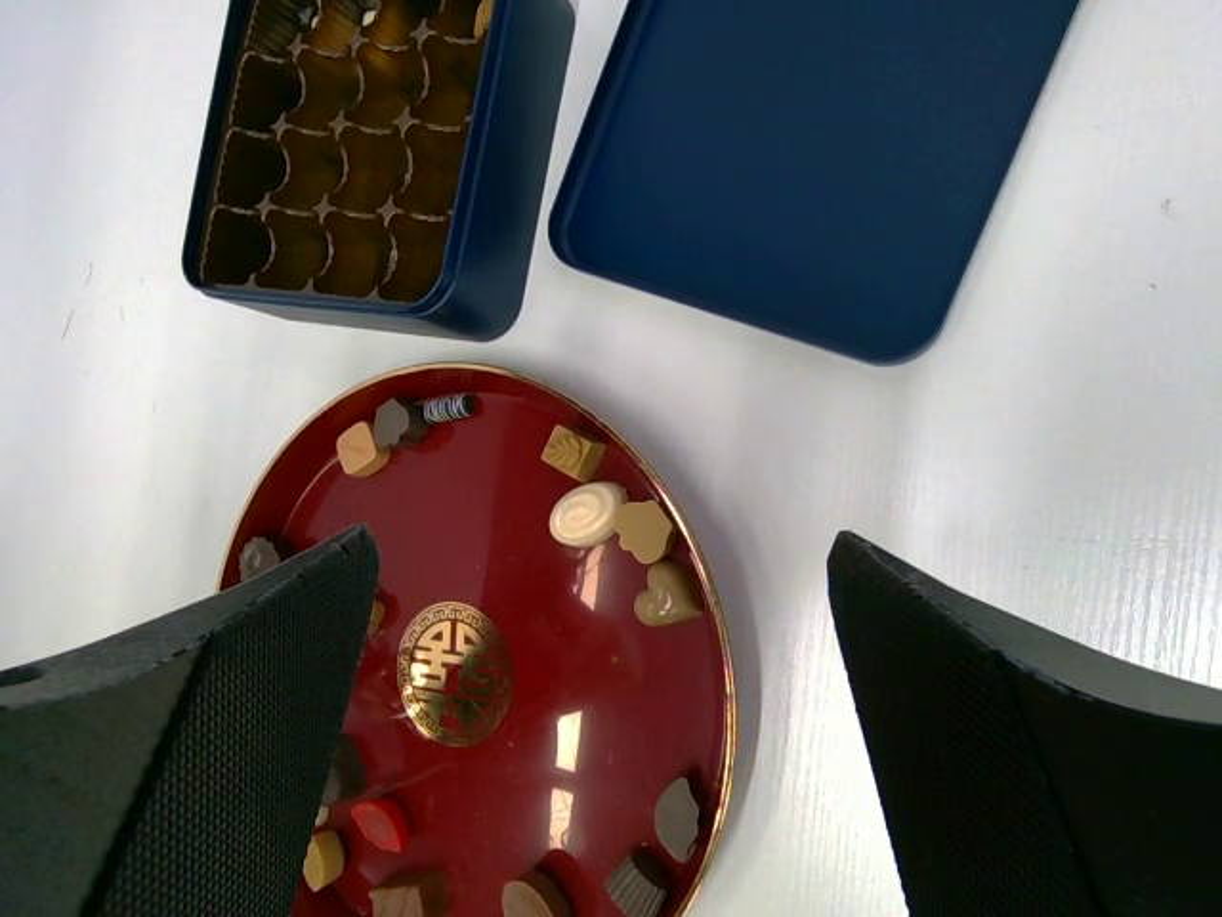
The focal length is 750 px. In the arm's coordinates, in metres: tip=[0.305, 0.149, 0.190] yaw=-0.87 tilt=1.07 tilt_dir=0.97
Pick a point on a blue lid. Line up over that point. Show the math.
Blue lid: at (791, 163)
Spot straight below the gripper: (799, 553)
Offset right in the picture ≈ 0.004 m
Offset up in the picture ≈ 0.166 m
Picture right, in the arm's axes = (cos(yaw), sin(yaw)) = (cos(-0.87), sin(-0.87)) = (0.645, -0.764)
Picture up, in the arm's axes = (-sin(yaw), cos(yaw)) = (0.764, 0.645)
Move = offset right × picture right + offset up × picture up = 0.004 × (0.645, -0.764) + 0.166 × (0.764, 0.645) = (0.129, 0.104) m
Goal = tip + move = (0.305, 0.149) + (0.129, 0.104) = (0.434, 0.253) m
Length of the move = √(0.129² + 0.104²) = 0.166 m
Lined up before the move (within 0.02 m)? 0.166 ≥ 0.02, so no
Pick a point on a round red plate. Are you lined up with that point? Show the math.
Round red plate: at (621, 705)
Spot straight below the gripper: (799, 553)
Offset right in the picture ≈ -0.079 m
Offset up in the picture ≈ -0.067 m
Picture right, in the arm's axes = (cos(yaw), sin(yaw)) = (cos(-0.87), sin(-0.87)) = (0.645, -0.764)
Picture up, in the arm's axes = (-sin(yaw), cos(yaw)) = (0.764, 0.645)
Move = offset right × picture right + offset up × picture up = -0.079 × (0.645, -0.764) + (-0.067) × (0.764, 0.645) = (-0.102, 0.017) m
Goal = tip + move = (0.305, 0.149) + (-0.102, 0.017) = (0.203, 0.166) m
Length of the move = √((-0.102)² + 0.017²) = 0.103 m
Lined up (within 0.02 m)? 0.103 ≥ 0.02, so no
